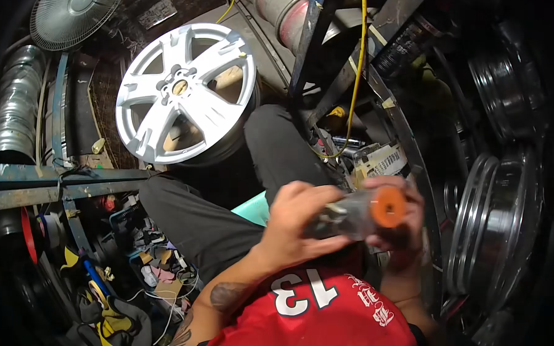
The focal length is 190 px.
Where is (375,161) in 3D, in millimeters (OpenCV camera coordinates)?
(380, -42, 663)

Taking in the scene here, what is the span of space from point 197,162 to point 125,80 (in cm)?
43.2

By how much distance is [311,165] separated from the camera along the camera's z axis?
424 millimetres

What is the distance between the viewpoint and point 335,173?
0.98m

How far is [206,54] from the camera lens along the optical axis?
1.526 feet

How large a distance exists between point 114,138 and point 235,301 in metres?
0.95

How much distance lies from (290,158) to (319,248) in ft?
0.77

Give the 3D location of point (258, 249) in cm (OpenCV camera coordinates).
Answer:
(-2.8, 11.7, 27.3)

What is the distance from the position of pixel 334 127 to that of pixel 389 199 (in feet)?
2.58

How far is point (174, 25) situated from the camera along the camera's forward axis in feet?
2.87

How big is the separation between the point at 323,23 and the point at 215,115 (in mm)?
362

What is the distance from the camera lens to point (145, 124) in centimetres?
44.7

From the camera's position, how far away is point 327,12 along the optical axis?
0.965 feet

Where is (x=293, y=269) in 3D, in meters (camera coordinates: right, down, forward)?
(0.035, 0.200, 0.354)

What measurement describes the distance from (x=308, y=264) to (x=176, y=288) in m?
0.77

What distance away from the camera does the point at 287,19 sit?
527 millimetres

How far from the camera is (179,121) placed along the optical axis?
64.8 cm

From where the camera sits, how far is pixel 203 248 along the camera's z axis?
393mm
